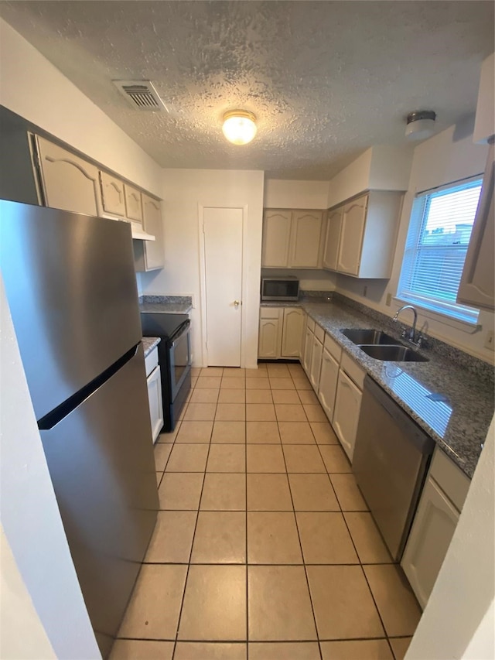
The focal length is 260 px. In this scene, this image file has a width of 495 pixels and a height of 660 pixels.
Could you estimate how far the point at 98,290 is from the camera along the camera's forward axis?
34.2 inches

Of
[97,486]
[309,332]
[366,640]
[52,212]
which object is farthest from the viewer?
[309,332]

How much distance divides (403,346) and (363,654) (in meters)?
1.74

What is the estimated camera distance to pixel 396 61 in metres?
1.19

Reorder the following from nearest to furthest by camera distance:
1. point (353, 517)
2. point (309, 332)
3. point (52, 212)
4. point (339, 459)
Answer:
point (52, 212)
point (353, 517)
point (339, 459)
point (309, 332)

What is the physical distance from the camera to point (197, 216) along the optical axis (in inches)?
119

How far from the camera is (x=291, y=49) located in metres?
1.14

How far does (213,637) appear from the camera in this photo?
1.09 m

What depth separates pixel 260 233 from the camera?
120 inches

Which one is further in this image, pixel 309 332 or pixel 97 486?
pixel 309 332

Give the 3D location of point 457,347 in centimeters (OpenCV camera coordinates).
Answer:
(137, 11, 167)

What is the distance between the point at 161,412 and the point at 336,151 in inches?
109

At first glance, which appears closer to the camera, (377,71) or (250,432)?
(377,71)

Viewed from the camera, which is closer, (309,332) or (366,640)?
(366,640)

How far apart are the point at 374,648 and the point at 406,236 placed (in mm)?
2615

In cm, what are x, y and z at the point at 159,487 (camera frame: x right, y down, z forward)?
(-60, 108, 175)

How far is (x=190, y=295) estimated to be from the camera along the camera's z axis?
10.7ft

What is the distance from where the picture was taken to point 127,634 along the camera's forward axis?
3.57 feet

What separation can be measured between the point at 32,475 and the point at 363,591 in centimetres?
157

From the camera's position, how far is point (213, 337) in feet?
11.3

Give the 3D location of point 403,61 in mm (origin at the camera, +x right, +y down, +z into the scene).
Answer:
(721, -1242, 1185)

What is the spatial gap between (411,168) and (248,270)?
1.82 meters

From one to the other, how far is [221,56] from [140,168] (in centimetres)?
141
